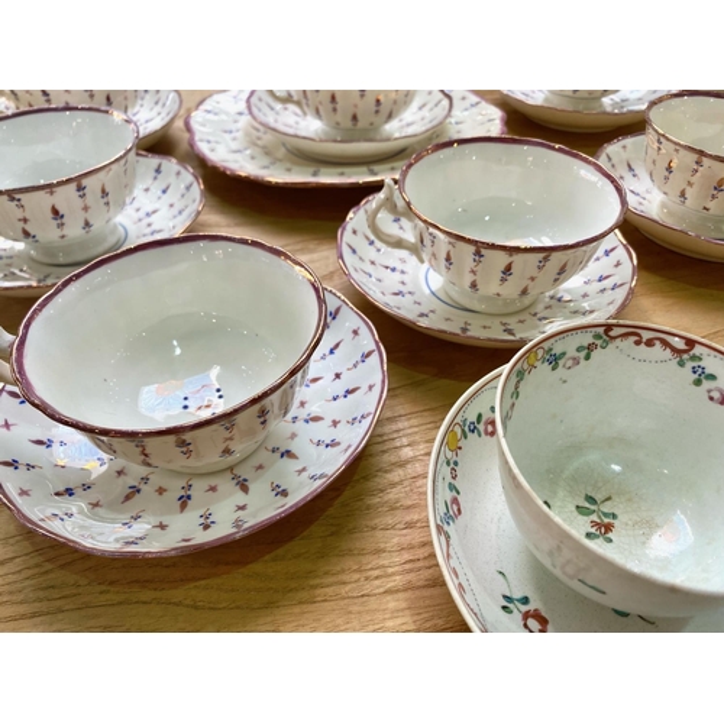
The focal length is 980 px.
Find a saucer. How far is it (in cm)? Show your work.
Position in the image: (287, 168)
Opposite edges: (191, 145), (504, 131)
Apparent size = √((504 - 191)² + (145 - 131)²) = 313 px
Physical size ≈ 17.9 cm
Distance from the camera = focal length · physical size / apparent size = 980 · 17.9 / 313 = 56.0 cm
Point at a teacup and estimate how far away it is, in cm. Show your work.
Position in the image: (501, 217)
Opposite edges: (368, 217), (623, 215)
Apparent size = √((623 - 368)² + (217 - 215)²) = 255 px
Physical size ≈ 12.0 cm
Distance from the camera = focal length · physical size / apparent size = 980 · 12.0 / 255 = 46.1 cm
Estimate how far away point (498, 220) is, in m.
0.484
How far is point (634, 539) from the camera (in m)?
0.367
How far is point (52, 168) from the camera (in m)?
0.508
